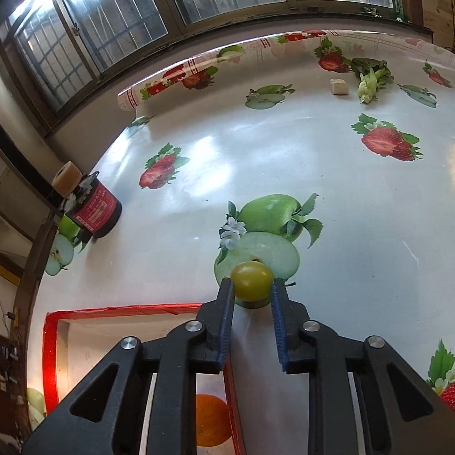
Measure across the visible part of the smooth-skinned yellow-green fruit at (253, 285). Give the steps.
Actual span: about 2.5 cm
Opposite edges: (248, 261), (257, 300)
Apparent span = sqrt((257 - 248)^2 + (300 - 261)^2) = 40 px
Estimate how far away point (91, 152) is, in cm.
129.1
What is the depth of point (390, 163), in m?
0.165
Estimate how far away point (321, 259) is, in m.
0.138
